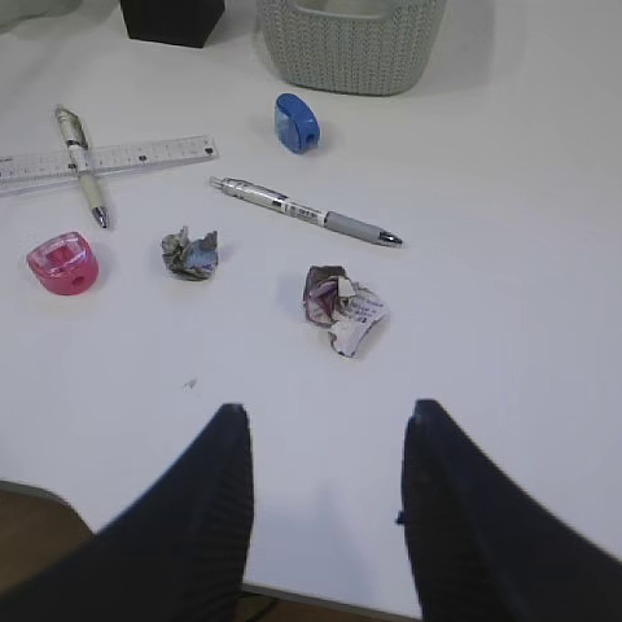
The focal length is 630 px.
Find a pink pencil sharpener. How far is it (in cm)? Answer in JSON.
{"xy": [64, 262], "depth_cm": 40.9}
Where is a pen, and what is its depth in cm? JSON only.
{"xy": [240, 188], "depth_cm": 45.9}
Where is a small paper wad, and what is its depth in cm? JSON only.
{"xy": [341, 305], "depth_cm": 38.8}
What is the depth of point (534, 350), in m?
0.386
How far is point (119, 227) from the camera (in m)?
0.447
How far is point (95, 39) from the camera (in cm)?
59.0
